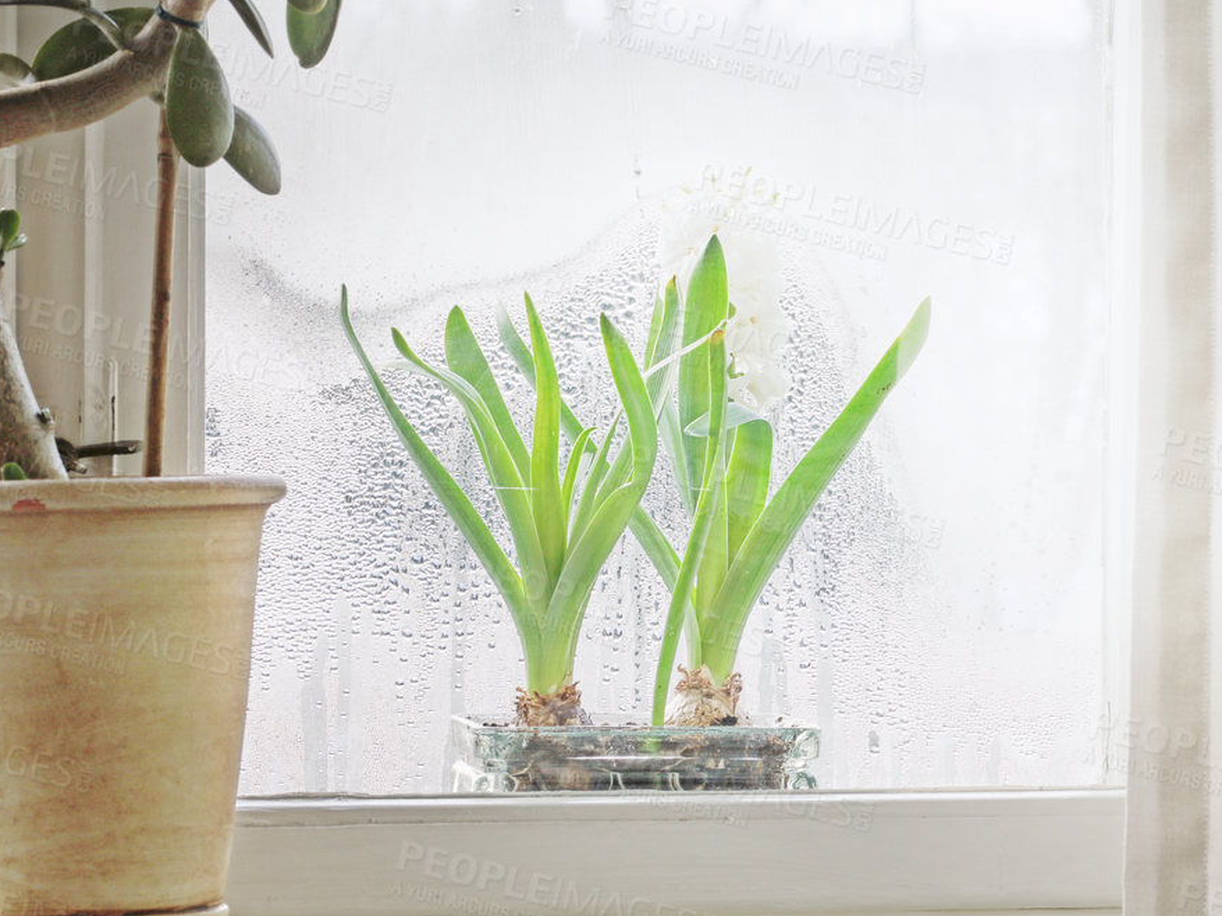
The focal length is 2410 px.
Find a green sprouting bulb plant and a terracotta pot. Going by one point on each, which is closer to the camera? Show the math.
Green sprouting bulb plant: at (735, 487), depth: about 106.2 cm
Terracotta pot: at (78, 713), depth: about 87.6 cm
Depths: 87.6 < 106.2
Answer: terracotta pot
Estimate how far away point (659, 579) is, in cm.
108.5
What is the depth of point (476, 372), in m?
1.06
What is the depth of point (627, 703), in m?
1.08
